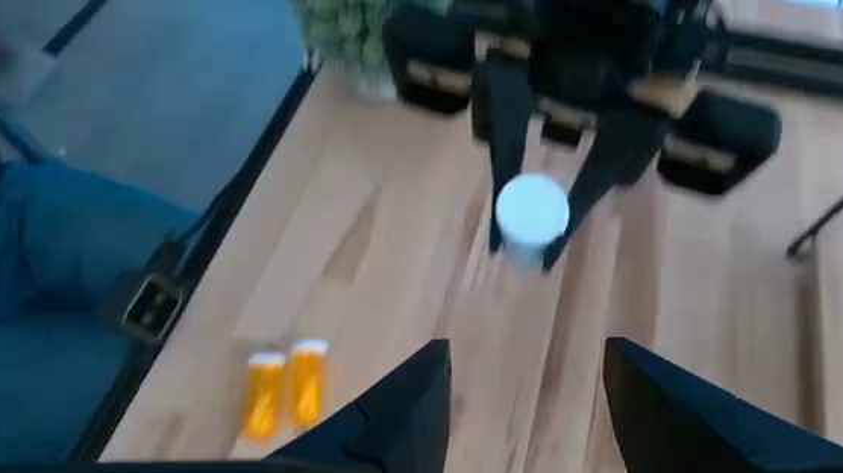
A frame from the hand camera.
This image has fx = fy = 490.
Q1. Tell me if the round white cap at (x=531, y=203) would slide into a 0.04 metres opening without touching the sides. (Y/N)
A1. Y

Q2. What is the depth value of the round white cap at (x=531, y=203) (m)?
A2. ~0.188 metres

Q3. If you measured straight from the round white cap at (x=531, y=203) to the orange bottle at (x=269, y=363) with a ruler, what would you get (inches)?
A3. ~11.4 inches

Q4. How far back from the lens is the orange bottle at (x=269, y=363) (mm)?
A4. ~385 millimetres

